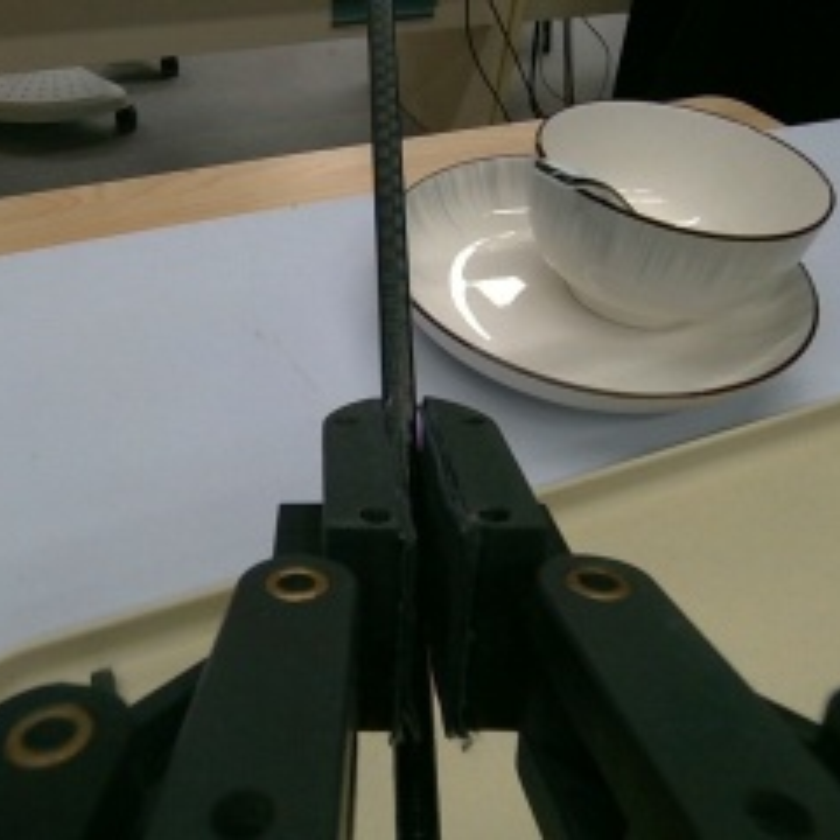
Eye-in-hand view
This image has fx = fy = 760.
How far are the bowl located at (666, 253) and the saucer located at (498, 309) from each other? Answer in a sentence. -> I get 7.8 cm.
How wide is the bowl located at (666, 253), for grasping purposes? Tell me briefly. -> Probably around 10.1 cm.
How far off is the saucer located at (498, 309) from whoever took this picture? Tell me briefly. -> Maybe 32.8 cm.
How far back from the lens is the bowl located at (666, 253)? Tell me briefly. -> 26.6 cm.
